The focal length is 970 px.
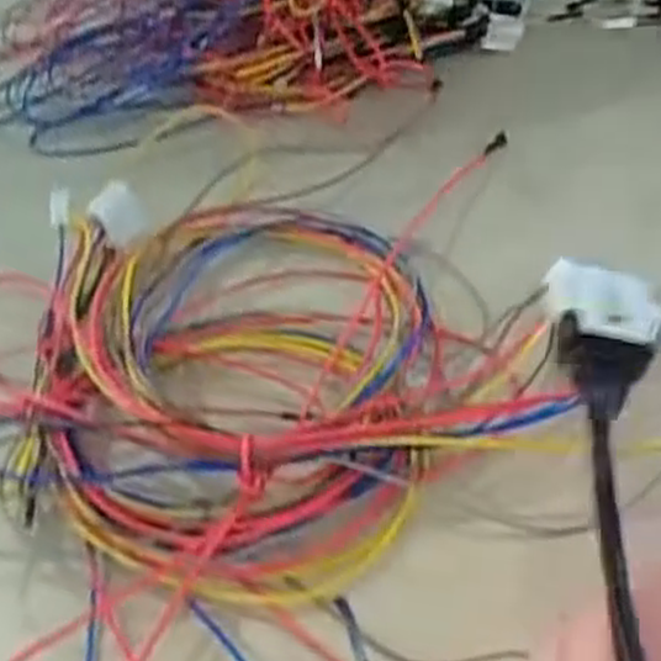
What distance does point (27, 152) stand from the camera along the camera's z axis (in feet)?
2.127

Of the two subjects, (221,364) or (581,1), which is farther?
(581,1)

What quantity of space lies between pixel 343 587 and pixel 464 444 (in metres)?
0.072

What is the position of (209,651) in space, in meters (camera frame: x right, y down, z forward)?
(-0.043, 0.113, 0.343)

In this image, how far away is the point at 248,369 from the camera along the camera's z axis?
45.0cm

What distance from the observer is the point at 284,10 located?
25.33 inches

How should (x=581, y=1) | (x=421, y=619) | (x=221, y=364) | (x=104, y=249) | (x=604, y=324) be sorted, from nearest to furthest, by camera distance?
1. (x=604, y=324)
2. (x=421, y=619)
3. (x=221, y=364)
4. (x=104, y=249)
5. (x=581, y=1)

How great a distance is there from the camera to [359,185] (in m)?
0.569

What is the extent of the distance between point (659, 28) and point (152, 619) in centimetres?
58.0

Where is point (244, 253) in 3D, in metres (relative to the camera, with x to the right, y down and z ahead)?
(-0.046, -0.042, 0.523)

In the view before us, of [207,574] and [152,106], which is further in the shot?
[152,106]

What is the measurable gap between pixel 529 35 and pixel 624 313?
53.6 cm

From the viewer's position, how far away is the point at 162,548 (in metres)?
0.371

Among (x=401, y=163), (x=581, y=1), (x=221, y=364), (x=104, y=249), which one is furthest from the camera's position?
(x=581, y=1)

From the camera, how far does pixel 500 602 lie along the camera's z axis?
0.347 m

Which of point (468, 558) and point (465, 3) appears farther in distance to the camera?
point (465, 3)

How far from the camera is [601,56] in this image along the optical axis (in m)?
0.691

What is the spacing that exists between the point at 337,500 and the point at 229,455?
4.6 centimetres

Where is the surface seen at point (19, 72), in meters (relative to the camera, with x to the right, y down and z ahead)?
(-0.220, -0.182, 0.680)

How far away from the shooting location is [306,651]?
342 mm

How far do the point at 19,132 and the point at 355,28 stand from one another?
0.242 metres

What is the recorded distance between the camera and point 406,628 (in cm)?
34.3

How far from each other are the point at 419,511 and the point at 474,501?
2.2cm
